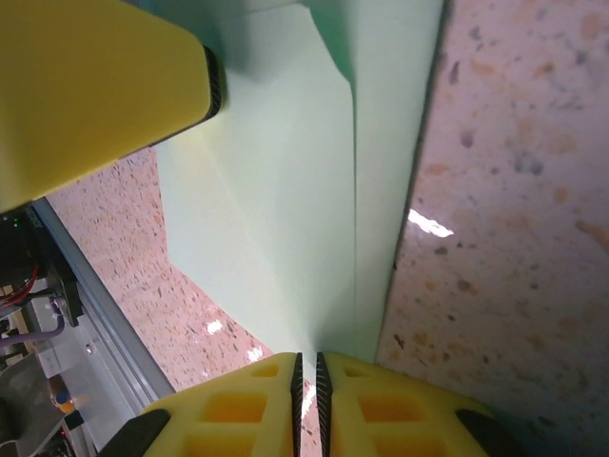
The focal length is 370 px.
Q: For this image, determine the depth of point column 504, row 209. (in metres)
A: 0.052 meters
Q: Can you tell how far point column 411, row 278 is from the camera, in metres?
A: 0.068 meters
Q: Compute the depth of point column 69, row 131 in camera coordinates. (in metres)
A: 0.054 meters
